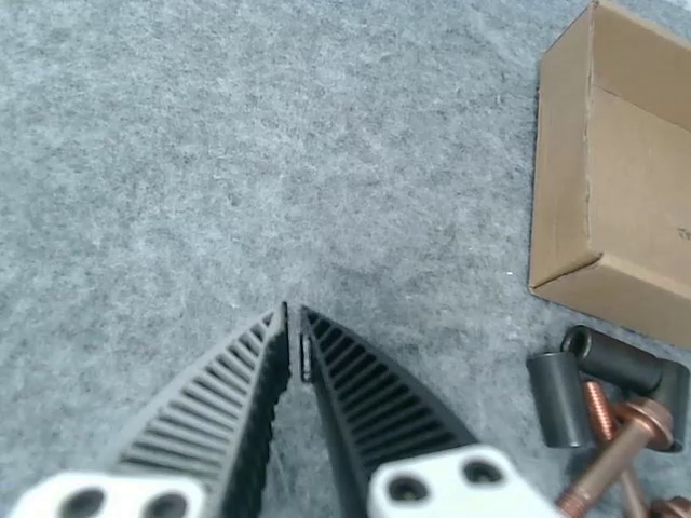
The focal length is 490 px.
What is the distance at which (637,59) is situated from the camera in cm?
25.8

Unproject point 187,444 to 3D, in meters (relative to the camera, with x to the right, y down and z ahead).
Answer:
(-0.028, 0.032, 0.087)

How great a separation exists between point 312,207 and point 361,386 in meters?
0.113

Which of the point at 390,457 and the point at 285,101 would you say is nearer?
the point at 390,457

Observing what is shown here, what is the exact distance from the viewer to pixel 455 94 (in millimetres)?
258

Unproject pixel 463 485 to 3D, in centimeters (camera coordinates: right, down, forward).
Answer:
(1.8, 3.3, 7.2)

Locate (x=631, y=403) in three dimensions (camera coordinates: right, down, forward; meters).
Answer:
(0.105, 0.052, 0.178)

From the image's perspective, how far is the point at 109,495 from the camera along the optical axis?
0.071m

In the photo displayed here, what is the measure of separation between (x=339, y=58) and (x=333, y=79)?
0.016 metres

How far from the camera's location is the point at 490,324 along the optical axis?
194 millimetres

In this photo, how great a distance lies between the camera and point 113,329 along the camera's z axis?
158 millimetres

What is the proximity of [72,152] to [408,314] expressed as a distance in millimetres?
141

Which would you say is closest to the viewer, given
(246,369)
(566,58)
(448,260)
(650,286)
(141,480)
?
(141,480)

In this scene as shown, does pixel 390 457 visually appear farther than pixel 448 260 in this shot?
No

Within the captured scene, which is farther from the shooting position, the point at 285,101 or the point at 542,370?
the point at 285,101

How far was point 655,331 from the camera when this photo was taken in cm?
20.5

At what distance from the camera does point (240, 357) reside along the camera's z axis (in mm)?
108

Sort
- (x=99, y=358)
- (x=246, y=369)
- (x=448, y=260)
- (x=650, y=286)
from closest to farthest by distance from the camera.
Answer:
(x=246, y=369) → (x=99, y=358) → (x=650, y=286) → (x=448, y=260)

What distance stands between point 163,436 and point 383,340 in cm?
10.2

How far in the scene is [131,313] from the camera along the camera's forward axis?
16.2cm

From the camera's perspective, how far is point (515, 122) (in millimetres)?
258

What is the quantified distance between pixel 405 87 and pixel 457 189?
6.4cm

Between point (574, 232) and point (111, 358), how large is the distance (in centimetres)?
16.9
